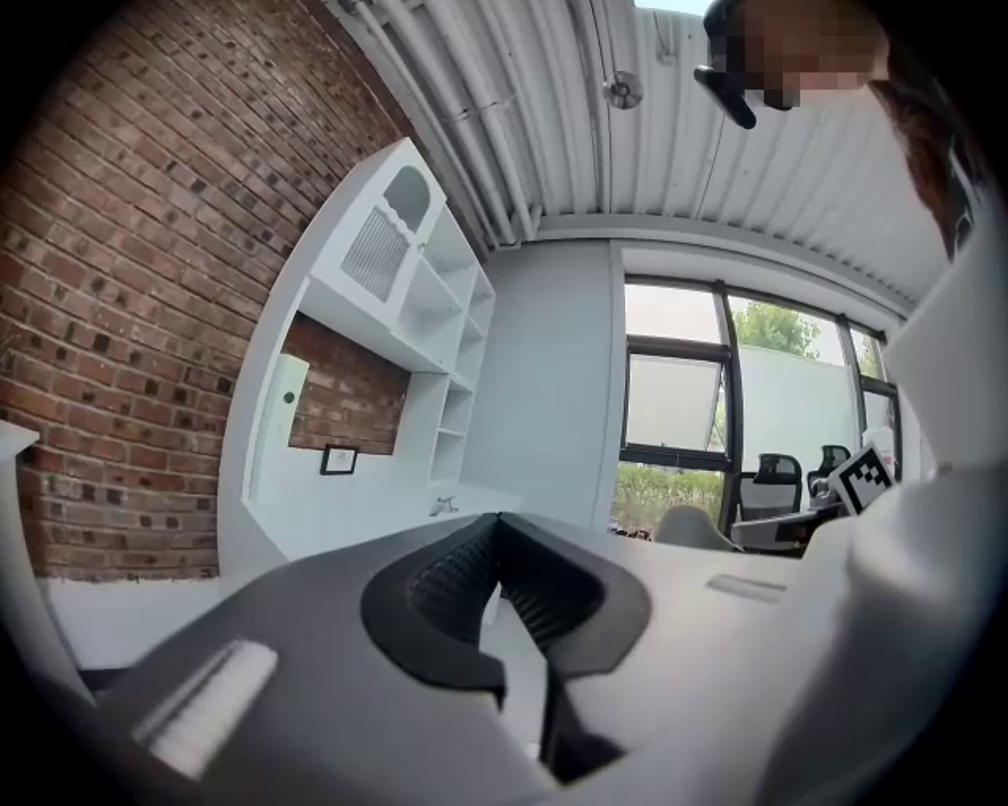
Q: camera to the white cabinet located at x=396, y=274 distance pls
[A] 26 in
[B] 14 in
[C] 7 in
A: [A] 26 in
